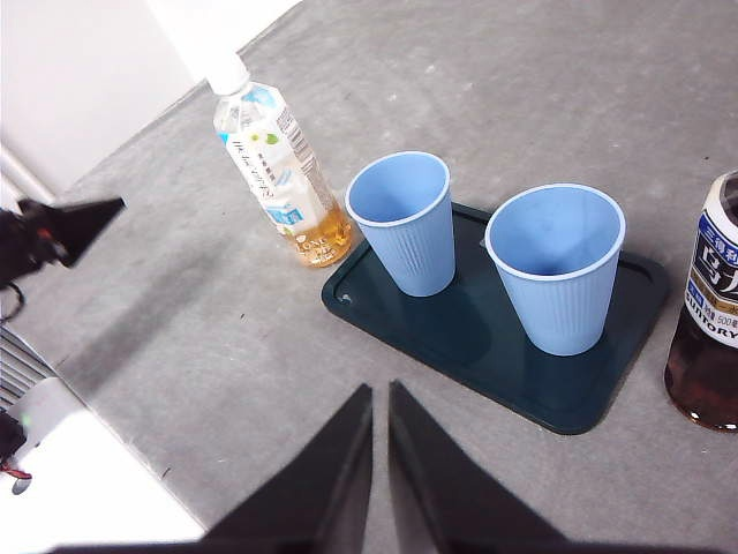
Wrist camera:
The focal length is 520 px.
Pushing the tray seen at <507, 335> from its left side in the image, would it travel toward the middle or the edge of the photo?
the edge
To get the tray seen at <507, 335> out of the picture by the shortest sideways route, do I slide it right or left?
right
